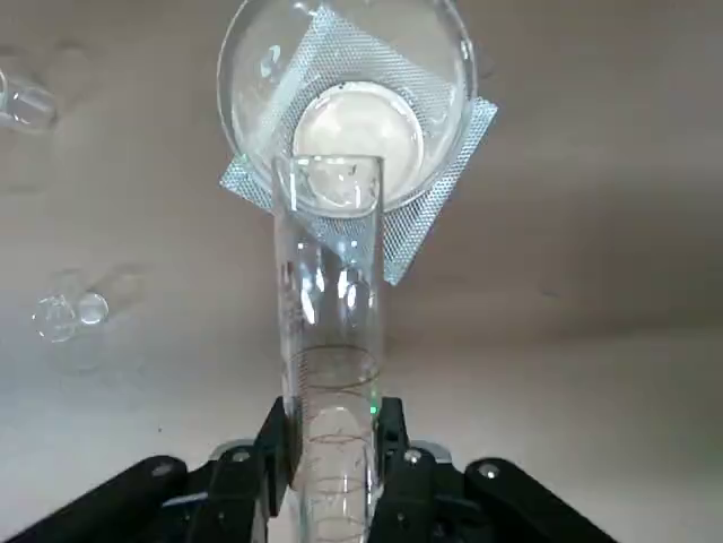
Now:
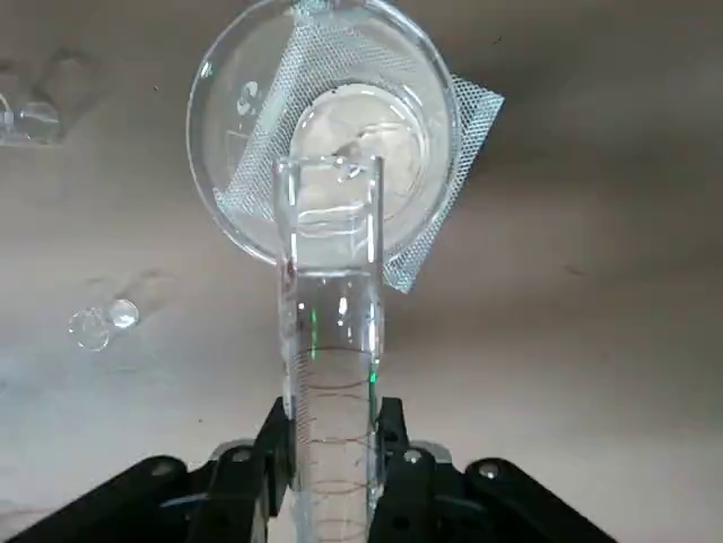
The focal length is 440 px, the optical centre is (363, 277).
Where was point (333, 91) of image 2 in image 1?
[341, 86]
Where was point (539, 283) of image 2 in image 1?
[516, 302]
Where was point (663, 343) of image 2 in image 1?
[629, 367]
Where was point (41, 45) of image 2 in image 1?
[45, 35]
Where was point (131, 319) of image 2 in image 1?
[100, 316]
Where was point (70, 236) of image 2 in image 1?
[47, 225]
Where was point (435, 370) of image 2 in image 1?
[411, 385]
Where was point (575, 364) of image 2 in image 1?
[547, 385]
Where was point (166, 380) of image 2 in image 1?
[131, 383]
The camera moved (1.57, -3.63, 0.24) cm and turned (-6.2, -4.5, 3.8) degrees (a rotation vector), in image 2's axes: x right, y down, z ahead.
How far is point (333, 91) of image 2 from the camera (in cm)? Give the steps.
Match in image 1: (341, 86)
Lens distortion: small
With the camera's turn undone = (341, 86) rotated by (6.2, 4.5, -3.8) degrees = (360, 28)
Shift in y = 28 - 91 = -63 px
Pixels from centre = 28 - 277 = -249 px
Depth = (focal length * move down - pixels from centre * move ahead) / shift = (440 * (-3.63) - (-249) * 0.24) / (-63) = (-1597.2 - (-59.76)) / (-63) = -1537.44 / (-63) = 24.4 cm
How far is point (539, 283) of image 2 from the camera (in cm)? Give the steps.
Match in image 1: (516, 302)
Lens distortion: small
With the camera's turn undone = (516, 302) rotated by (6.2, 4.5, -3.8) degrees = (556, 243)
Shift in y = 243 - 283 = -40 px
Pixels from centre = 243 - 277 = -34 px
Depth = (focal length * move down - pixels from centre * move ahead) / shift = (440 * (-3.63) - (-34) * 0.24) / (-40) = (-1597.2 - (-8.16)) / (-40) = -1589.04 / (-40) = 39.7 cm
